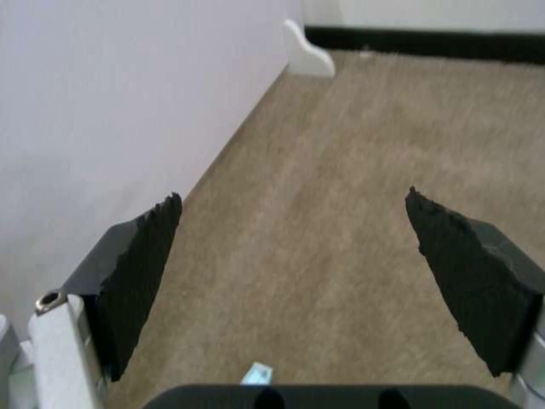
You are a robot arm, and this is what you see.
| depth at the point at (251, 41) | 63.5 centimeters |
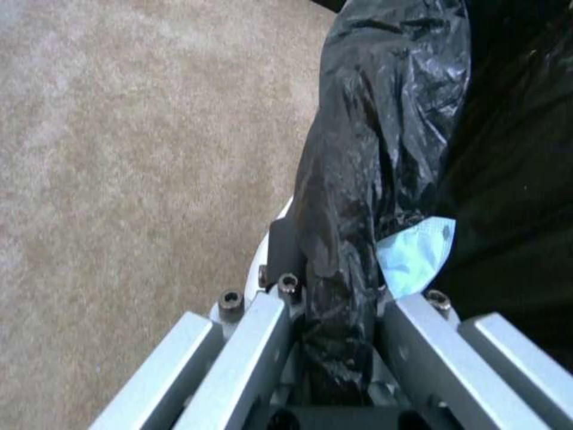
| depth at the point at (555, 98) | 16.2 centimeters |
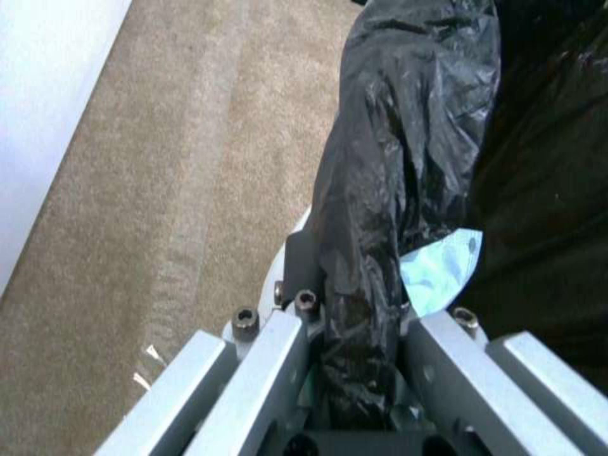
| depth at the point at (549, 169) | 18.3 centimeters |
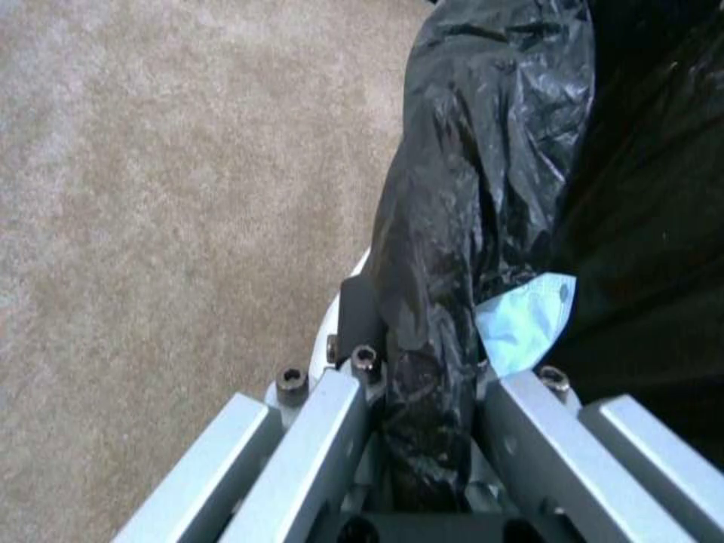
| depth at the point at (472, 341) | 9.2 centimeters |
